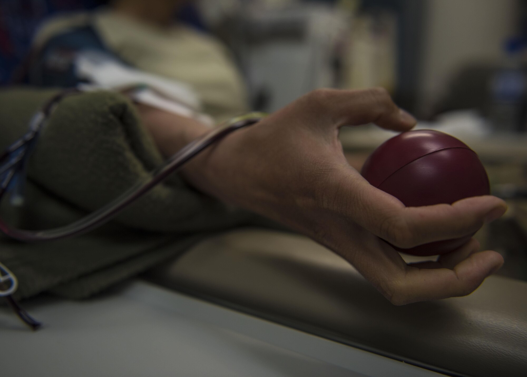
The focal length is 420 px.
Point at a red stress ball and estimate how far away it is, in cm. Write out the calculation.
Location: (427, 175)
Opposite edges: (379, 147), (487, 194)
Size in pixels = √((487 − 379)² + (194 − 147)²) = 118 px
Actual size ≈ 6.4 cm
Depth = focal length × actual size ÷ size in pixels = 420 × 6.4 ÷ 118 = 22.8 cm
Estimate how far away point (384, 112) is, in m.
0.259
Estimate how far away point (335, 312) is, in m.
0.259
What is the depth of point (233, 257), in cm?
31.4
